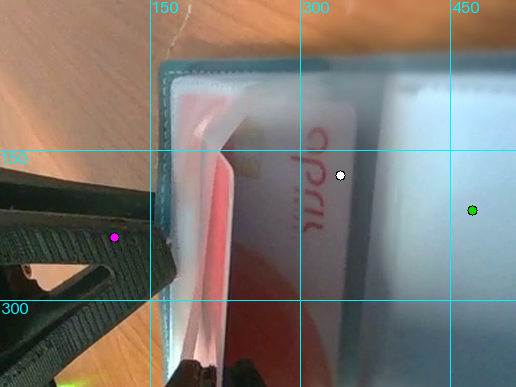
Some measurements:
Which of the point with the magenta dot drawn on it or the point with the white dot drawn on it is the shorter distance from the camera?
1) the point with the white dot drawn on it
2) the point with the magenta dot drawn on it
1) the point with the white dot drawn on it
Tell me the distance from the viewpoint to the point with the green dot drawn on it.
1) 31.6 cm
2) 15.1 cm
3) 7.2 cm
3) 7.2 cm
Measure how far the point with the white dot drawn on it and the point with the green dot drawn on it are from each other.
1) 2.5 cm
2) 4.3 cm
1) 2.5 cm
